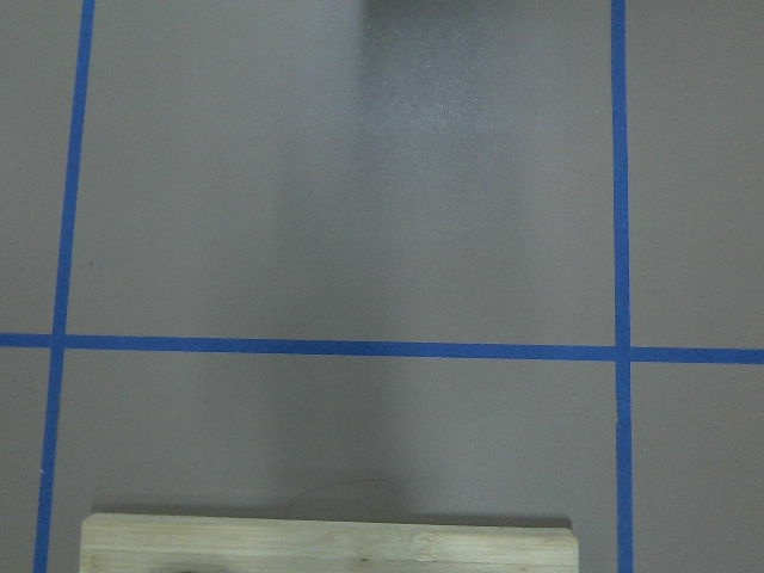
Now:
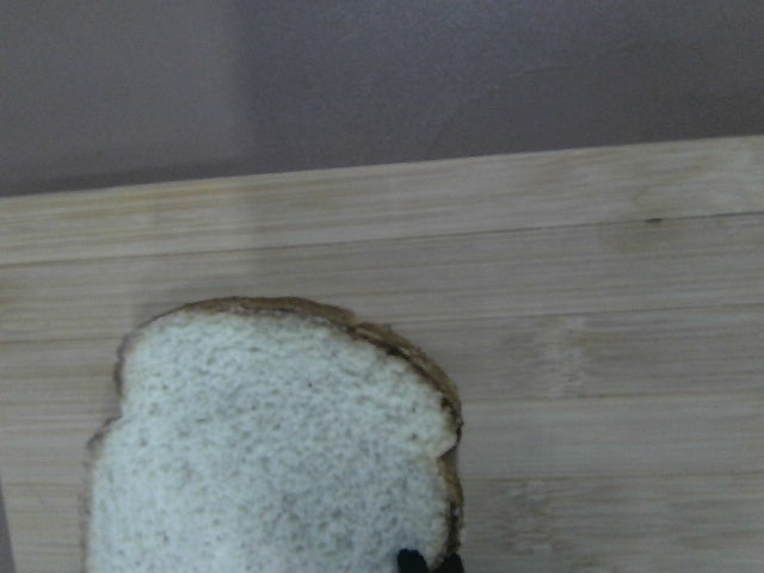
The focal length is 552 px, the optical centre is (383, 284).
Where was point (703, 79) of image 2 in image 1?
[394, 497]
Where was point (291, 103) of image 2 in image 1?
[233, 486]
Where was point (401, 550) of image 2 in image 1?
out of view
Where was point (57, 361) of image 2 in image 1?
out of view
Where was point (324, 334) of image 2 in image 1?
out of view
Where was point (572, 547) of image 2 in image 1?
out of view
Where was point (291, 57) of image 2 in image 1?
[235, 467]
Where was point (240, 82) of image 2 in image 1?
[213, 474]
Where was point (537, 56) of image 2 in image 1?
[332, 480]
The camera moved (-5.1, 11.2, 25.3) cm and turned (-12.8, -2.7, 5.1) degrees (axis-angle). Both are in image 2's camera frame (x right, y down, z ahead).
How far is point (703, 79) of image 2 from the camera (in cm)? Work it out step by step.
In image 1: (394, 497)
Lens distortion: small
Without the rotation = (394, 497) rotated by (12.8, 2.7, -5.1) degrees = (431, 362)
Parallax in y = 362 − 79 = 283 px
Pixels from centre = 362 − 284 = 78 px
Depth = (focal length × move down − pixels from centre × move ahead) ÷ parallax = (552 × 11.2 − 78 × 25.3) ÷ 283 = (6182.4 − 1973.4) ÷ 283 = 4209 ÷ 283 = 14.9 cm
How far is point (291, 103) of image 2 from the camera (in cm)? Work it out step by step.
In image 1: (233, 486)
Lens distortion: small
Without the rotation = (233, 486) rotated by (12.8, 2.7, -5.1) degrees = (280, 364)
Parallax in y = 364 − 103 = 261 px
Pixels from centre = 364 − 284 = 80 px
Depth = (focal length × move down − pixels from centre × move ahead) ÷ parallax = (552 × 11.2 − 80 × 25.3) ÷ 261 = (6182.4 − 2024) ÷ 261 = 4158.4 ÷ 261 = 15.9 cm
